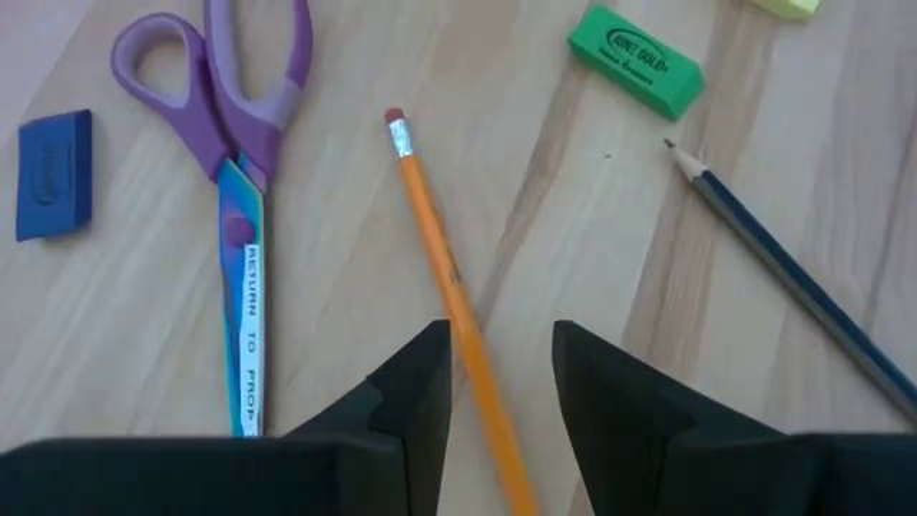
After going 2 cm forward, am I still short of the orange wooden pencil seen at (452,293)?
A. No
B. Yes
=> B
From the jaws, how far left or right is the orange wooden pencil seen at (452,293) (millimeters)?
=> left 14 mm
